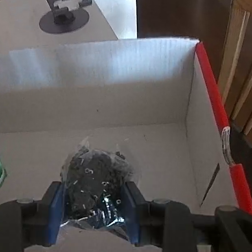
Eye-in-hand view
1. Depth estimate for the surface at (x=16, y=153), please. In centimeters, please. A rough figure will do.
Approx. 29 cm
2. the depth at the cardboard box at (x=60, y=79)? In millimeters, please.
Approx. 252 mm
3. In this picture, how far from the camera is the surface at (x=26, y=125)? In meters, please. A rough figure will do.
Approx. 0.29 m
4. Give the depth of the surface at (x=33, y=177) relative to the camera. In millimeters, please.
Approx. 271 mm
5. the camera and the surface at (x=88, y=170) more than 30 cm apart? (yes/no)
No
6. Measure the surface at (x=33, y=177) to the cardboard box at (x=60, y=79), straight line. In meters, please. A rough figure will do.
Approx. 0.09 m
